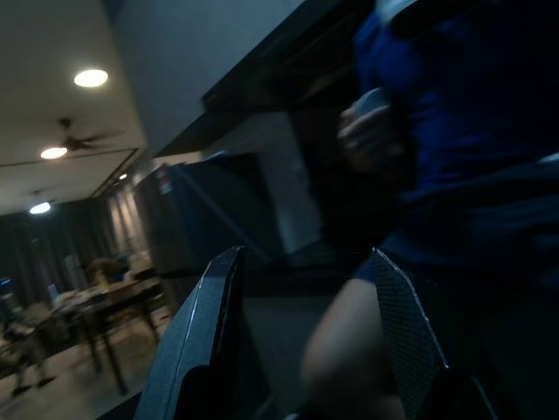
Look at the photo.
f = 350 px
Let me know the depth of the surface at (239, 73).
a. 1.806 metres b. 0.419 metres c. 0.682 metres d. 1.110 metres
d
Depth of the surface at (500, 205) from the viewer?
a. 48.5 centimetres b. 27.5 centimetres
a
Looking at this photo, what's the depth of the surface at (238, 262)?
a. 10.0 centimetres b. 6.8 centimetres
a
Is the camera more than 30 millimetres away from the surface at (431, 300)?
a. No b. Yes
b
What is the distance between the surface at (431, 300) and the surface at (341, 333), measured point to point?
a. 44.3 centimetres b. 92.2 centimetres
a
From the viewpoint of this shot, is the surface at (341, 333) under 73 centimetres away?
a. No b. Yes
b
